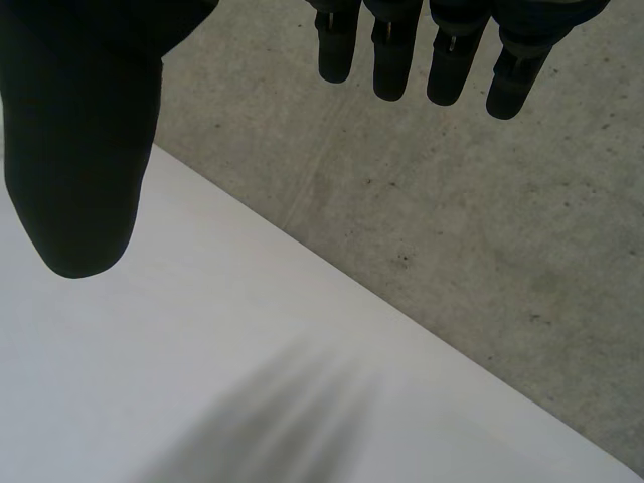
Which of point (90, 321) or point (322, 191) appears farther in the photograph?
point (322, 191)

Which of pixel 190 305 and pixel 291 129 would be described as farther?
pixel 291 129

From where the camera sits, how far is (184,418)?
25.9cm

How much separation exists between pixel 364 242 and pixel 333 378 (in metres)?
0.311

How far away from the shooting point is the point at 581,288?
539 millimetres

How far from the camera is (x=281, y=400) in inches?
12.44

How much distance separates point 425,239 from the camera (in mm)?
615

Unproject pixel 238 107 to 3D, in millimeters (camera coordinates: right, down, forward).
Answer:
(-145, -238, 720)

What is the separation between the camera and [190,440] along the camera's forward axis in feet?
0.811

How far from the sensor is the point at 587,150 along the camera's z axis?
51.9cm

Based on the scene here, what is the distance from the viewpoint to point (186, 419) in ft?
0.850

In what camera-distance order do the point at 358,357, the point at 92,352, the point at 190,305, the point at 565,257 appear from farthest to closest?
1. the point at 565,257
2. the point at 358,357
3. the point at 190,305
4. the point at 92,352

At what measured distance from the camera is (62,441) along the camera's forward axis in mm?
211

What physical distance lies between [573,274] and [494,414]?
222 mm

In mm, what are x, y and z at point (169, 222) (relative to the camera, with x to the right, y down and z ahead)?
(-191, -20, 508)

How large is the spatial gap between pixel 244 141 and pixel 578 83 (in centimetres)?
52.1

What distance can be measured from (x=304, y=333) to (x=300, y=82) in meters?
0.440

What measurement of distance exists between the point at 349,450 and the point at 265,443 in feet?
0.237

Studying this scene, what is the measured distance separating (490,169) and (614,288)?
8.89 inches

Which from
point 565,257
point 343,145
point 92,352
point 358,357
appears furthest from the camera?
point 343,145

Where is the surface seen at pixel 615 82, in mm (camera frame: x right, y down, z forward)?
(378, -199, 500)

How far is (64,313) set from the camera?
0.949ft

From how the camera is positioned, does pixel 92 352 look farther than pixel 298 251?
No
